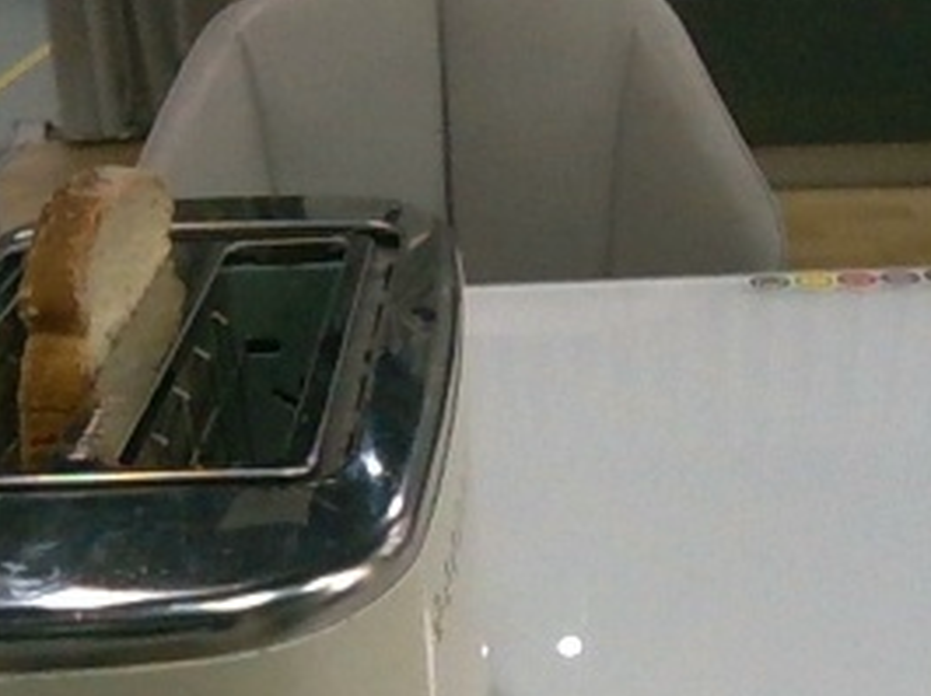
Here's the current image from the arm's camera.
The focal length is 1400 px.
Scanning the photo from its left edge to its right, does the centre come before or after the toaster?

after

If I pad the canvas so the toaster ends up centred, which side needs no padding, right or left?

right

